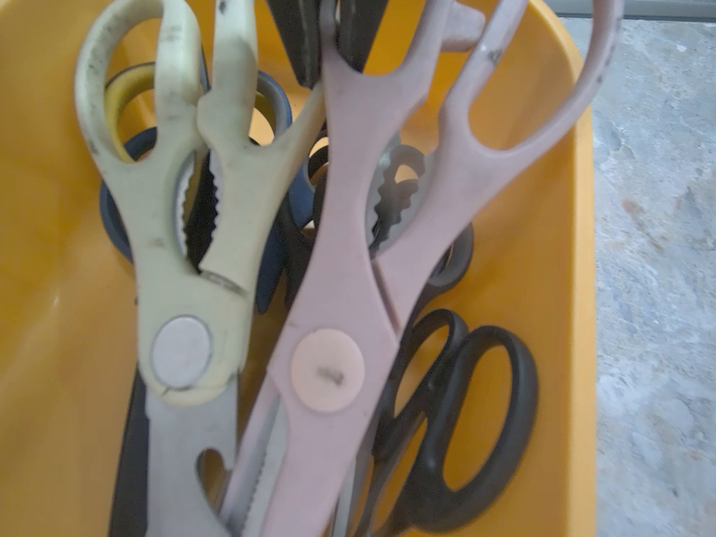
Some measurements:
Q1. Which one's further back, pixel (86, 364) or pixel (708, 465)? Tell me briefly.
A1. Looks like pixel (708, 465).

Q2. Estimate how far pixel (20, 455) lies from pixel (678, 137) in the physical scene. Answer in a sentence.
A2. That's roughly 352 mm.

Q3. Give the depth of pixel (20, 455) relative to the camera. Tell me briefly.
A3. Looks like 95 mm.

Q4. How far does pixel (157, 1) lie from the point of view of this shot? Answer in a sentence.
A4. That's 99 mm.

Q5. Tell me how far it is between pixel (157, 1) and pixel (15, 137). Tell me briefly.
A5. Around 59 mm, point to point.

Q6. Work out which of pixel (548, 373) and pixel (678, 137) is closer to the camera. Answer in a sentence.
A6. Pretty sure it's pixel (548, 373).

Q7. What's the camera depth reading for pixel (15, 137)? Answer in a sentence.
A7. That's 90 mm.

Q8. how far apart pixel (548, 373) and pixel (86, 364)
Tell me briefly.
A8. Around 143 mm, point to point.

